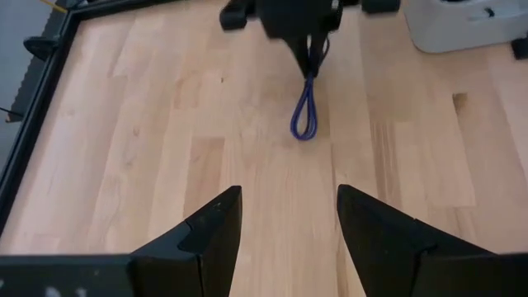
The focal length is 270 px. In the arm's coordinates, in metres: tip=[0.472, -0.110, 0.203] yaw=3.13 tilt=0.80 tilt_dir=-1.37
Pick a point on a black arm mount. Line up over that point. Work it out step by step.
Black arm mount: at (295, 20)
Where the gripper would land: (316, 243)
Offset right in the picture ≈ 0.004 m
Offset up in the picture ≈ 0.160 m
Picture right, in the arm's axes = (cos(yaw), sin(yaw)) = (cos(3.13), sin(3.13)) = (-1.000, 0.012)
Picture up, in the arm's axes = (-sin(yaw), cos(yaw)) = (-0.012, -1.000)
Move = offset right * picture right + offset up * picture up = 0.004 * (-1.000, 0.012) + 0.160 * (-0.012, -1.000) = (-0.006, -0.160) m
Goal = tip + move = (0.472, -0.110) + (-0.006, -0.160) = (0.466, -0.270) m
Distance to move = sqrt((-0.006)^2 + (-0.160)^2) = 0.160 m
Lined up before moving (within 0.02 m)? 0.160 >= 0.02, so no
